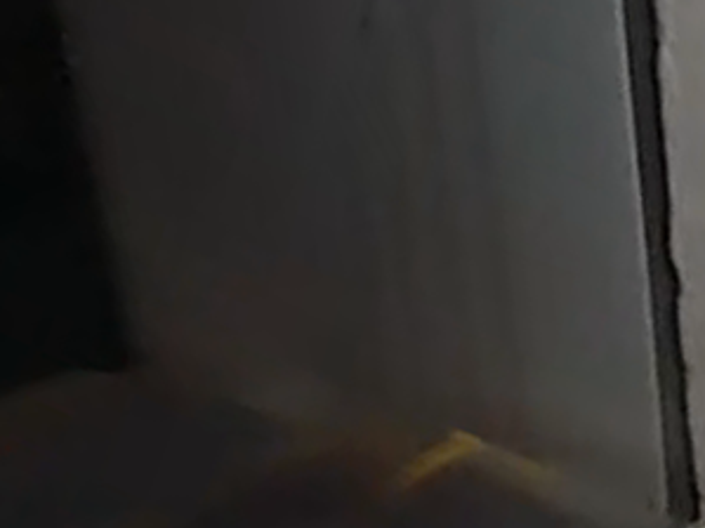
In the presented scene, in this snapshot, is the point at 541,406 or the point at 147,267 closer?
the point at 541,406

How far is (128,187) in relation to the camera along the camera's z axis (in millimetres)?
1687

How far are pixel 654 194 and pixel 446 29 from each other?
0.757 feet

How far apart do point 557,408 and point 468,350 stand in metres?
0.087

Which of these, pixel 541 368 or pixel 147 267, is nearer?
pixel 541 368

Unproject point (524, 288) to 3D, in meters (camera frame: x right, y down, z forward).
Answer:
(0.126, 0.018, 1.350)

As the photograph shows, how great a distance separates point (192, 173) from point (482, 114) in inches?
13.37

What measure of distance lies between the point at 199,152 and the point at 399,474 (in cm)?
35.5

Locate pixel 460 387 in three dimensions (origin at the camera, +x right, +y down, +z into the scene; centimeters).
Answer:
(8.4, 9.6, 142.6)

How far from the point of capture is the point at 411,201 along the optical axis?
4.619 ft

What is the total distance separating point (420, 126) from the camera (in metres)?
1.369

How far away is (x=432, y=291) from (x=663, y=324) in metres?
0.258

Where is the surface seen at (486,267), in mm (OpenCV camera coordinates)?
(100, 3, 1370)

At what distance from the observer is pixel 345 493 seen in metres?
1.345

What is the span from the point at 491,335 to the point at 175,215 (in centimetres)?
35.5

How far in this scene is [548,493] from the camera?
48.56 inches

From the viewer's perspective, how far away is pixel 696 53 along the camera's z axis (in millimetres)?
1087

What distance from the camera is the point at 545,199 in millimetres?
1314

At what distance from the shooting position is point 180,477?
145.0cm

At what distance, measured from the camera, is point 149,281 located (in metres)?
1.697
